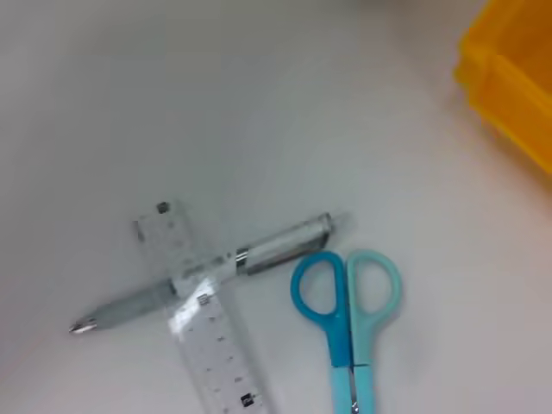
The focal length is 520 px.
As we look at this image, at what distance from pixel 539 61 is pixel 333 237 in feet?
0.49

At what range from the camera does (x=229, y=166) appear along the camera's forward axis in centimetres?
28.2

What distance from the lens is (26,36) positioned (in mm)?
316

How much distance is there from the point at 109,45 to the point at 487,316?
255 millimetres

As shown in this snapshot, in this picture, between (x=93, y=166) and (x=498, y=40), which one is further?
(x=93, y=166)

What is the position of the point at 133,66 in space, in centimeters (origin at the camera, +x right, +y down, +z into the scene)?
(-8.6, -8.2, 30.5)

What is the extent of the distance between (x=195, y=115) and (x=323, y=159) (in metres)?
0.08

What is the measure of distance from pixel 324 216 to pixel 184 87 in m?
0.11

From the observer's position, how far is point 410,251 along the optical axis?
0.861ft

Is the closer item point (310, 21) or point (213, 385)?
point (213, 385)

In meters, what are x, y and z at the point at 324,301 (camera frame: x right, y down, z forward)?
(0.021, 0.046, 0.258)

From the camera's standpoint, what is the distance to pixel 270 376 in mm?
249

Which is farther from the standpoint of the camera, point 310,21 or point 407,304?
point 310,21

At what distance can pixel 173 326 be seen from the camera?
0.832ft

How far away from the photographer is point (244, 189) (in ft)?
0.91

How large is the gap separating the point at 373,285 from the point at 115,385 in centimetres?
13.4

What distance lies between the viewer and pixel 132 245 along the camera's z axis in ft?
0.89

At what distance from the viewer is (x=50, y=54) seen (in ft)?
1.02

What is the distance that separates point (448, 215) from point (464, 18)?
0.12 meters

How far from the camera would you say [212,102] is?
0.29m

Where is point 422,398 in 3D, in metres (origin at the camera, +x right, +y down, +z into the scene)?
(0.065, 0.088, 0.243)
